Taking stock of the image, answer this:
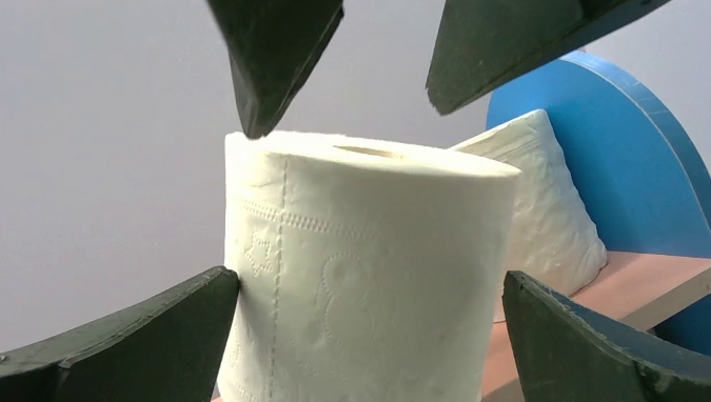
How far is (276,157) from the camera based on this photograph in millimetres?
133

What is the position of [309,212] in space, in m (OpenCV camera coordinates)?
(-0.013, 0.003, 0.131)

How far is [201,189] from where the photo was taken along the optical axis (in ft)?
1.813

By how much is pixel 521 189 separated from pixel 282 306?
0.512 ft

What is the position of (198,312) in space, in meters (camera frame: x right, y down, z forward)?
(-0.041, 0.029, 0.121)

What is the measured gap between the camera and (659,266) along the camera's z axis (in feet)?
0.739

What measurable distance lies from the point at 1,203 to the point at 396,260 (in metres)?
0.532

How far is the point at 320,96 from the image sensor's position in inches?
24.14

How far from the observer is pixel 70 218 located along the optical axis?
51.8 centimetres

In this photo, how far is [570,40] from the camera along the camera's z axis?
11.1cm

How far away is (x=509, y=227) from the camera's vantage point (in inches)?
6.14

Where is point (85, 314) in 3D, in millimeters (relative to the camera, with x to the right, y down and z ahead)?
(-300, 127, 516)

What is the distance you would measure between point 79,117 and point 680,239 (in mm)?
571

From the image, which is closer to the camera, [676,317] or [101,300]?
[676,317]

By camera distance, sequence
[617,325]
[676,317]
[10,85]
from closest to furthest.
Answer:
1. [617,325]
2. [676,317]
3. [10,85]

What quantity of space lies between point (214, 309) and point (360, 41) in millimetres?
558

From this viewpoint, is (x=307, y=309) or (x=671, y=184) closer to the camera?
(x=307, y=309)

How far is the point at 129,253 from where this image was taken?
0.531m

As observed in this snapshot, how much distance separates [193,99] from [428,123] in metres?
0.309

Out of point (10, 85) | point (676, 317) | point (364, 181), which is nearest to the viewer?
point (364, 181)

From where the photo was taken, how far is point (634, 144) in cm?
22.6

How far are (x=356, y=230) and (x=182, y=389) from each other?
6.0 centimetres

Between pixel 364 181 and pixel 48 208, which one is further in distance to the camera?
pixel 48 208
